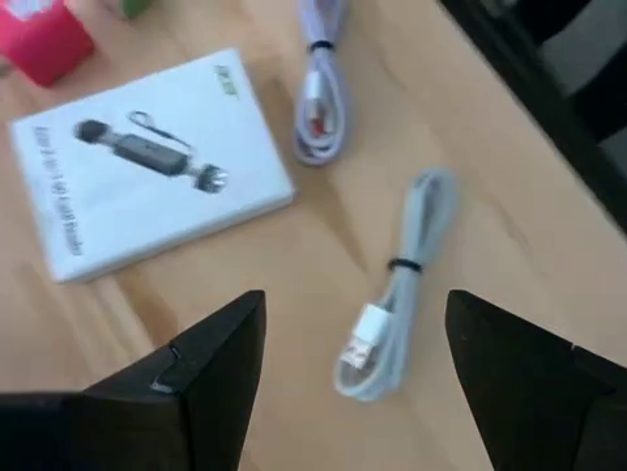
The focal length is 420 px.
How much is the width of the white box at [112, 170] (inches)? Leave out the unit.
4.6

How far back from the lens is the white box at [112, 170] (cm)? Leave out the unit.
20.3

